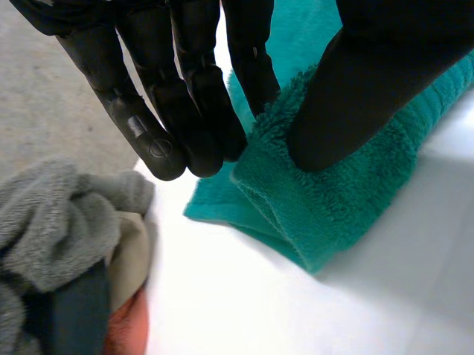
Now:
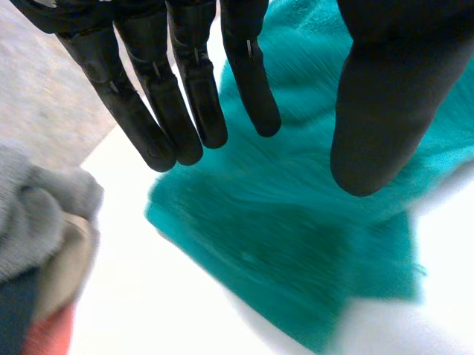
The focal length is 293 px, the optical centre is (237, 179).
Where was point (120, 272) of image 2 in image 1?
[178, 257]
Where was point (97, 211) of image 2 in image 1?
[150, 206]
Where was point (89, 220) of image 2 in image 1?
[143, 215]
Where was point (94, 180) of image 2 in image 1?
[143, 178]
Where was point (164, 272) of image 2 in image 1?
[217, 249]
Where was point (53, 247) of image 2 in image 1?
[114, 243]
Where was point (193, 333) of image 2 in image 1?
[251, 302]
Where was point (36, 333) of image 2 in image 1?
[118, 320]
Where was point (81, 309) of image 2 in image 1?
[152, 295]
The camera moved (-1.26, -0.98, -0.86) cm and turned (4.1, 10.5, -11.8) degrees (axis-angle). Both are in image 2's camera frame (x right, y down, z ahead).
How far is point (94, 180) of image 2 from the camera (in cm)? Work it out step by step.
Same point in image 1: (143, 178)
Lens distortion: small
Without the rotation = (143, 178) rotated by (-4.1, -10.5, 11.8) degrees = (80, 173)
Parallax in x = 80 - 94 = -14 px
Pixels from centre = 80 - 237 = -157 px
Depth = (focal length · move right - pixels from centre · move ahead) / parallax = (293 · (-1.26) - (-157) · (-0.86)) / (-14) = (-369.18 - 135.02) / (-14) = -504.2 / (-14) = 36.0 cm
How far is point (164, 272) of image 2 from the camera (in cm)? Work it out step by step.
Same point in image 1: (217, 249)
Lens distortion: small
Without the rotation = (217, 249) rotated by (-4.1, -10.5, 11.8) degrees = (144, 263)
Parallax in x = 144 - 164 = -20 px
Pixels from centre = 144 - 237 = -93 px
Depth = (focal length · move right - pixels from centre · move ahead) / parallax = (293 · (-1.26) - (-93) · (-0.86)) / (-20) = (-369.18 - 79.98) / (-20) = -449.16 / (-20) = 22.5 cm
